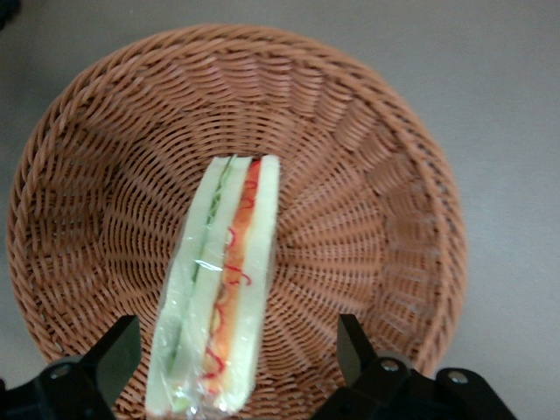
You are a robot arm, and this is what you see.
i need the depth for point (1, 157)
Use meters.

~0.267 metres

How far are the sandwich at pixel (223, 290) and the basket at pixel (367, 175) from each other (meters)?

~0.131 metres

Not the pixel distance, the real one: how far is point (188, 298) from point (121, 349) (meters)?

~0.037 metres

Which of the basket at pixel (367, 175) or the sandwich at pixel (223, 290) is the shorter distance from the camera?

the sandwich

